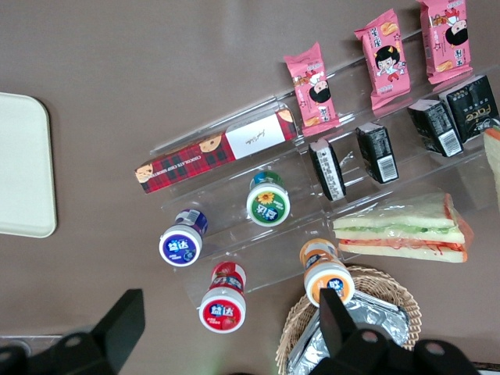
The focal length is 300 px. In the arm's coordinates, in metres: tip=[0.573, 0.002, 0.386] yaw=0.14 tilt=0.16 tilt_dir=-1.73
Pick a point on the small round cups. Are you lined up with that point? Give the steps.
Small round cups: at (223, 306)
Going straight down, the gripper lands at: (258, 159)
Gap right in the image ≈ -0.037 m
Gap up in the image ≈ -0.136 m
Image right, in the arm's axes = (cos(yaw), sin(yaw)) = (cos(0.14), sin(0.14)) = (0.990, 0.140)
Image up, in the arm's axes = (-sin(yaw), cos(yaw)) = (-0.140, 0.990)
Move = gap right · image right + gap up · image up = -0.037 · (0.990, 0.140) + (-0.136) · (-0.140, 0.990) = (-0.018, -0.140) m
Target = tip + move = (0.573, 0.002) + (-0.018, -0.140) = (0.555, -0.138) m
Distance to move = √((-0.018)² + (-0.140)²) = 0.141 m
Lined up (within 0.02 m)? 0.141 ≥ 0.02, so no
